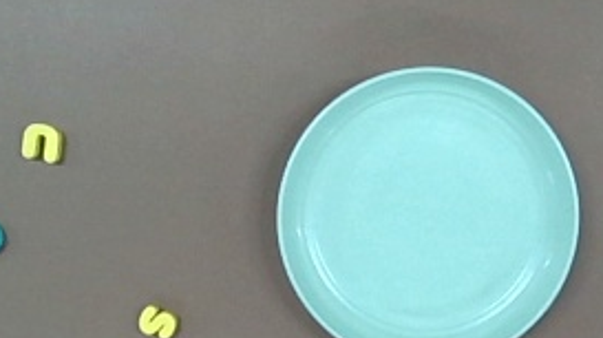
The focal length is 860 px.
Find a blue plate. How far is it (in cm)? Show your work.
Location: (429, 195)
Opposite edges: (279, 217), (577, 217)
Size in the image = 577 - 279 = 298 px
Physical size: about 19.7 cm
Distance from the camera = focal length * physical size / size in the image = 860 * 19.7 / 298 = 56.9 cm
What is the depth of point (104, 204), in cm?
57.7
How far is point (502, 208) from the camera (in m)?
0.58
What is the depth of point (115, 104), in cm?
56.6
